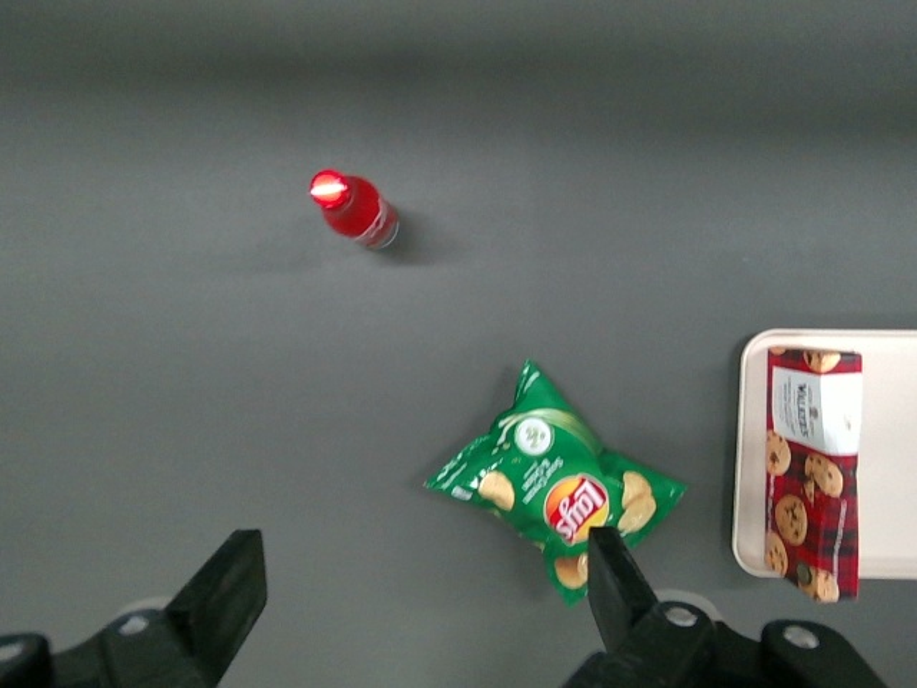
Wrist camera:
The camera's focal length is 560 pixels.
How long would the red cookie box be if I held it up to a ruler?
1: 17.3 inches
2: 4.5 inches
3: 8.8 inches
3
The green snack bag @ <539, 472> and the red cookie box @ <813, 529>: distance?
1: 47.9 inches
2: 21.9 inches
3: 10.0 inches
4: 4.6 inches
3
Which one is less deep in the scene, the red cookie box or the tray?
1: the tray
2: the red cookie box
2
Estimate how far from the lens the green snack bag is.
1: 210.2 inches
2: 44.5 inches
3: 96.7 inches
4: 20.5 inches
4
